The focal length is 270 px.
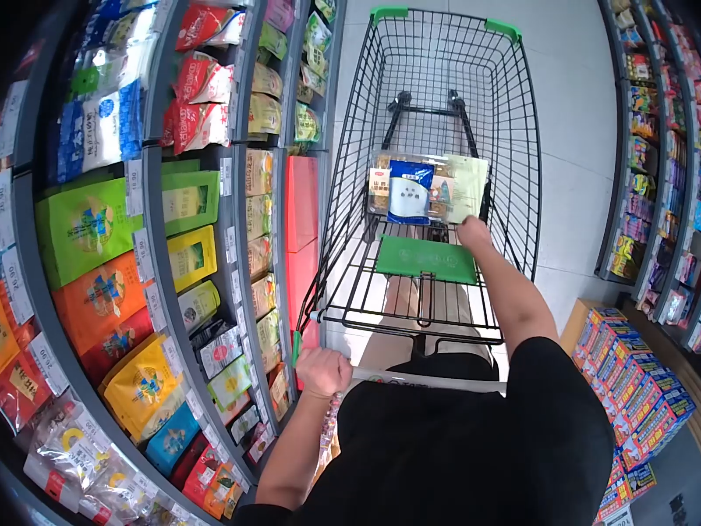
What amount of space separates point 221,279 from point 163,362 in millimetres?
355

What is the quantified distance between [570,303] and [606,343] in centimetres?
45.2

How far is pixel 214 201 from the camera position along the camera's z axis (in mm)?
672

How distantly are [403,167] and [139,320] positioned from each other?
78.6 cm

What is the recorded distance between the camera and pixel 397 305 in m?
1.130

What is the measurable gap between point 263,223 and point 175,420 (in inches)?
27.55

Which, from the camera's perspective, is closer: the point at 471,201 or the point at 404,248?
the point at 404,248

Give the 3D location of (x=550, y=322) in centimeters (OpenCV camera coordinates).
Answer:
(31.3, 8.9, 32.7)

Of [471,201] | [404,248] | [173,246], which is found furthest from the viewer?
[471,201]

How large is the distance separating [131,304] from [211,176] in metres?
0.400

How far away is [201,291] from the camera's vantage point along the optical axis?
0.730 meters

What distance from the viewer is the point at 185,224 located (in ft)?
1.941

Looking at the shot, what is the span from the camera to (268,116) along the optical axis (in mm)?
772

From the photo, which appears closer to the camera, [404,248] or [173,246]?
[173,246]

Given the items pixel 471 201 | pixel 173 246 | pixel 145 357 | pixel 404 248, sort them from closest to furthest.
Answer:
pixel 145 357
pixel 173 246
pixel 404 248
pixel 471 201

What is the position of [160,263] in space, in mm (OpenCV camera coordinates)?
(-373, -5, 429)

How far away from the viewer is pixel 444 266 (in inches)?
25.73

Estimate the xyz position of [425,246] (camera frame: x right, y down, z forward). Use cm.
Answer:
(20.7, -4.8, 72.8)

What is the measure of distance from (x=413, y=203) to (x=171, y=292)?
0.689 m

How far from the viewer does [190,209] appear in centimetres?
58.9

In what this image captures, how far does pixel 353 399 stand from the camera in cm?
57.8

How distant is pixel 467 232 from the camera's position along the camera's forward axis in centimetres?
61.7
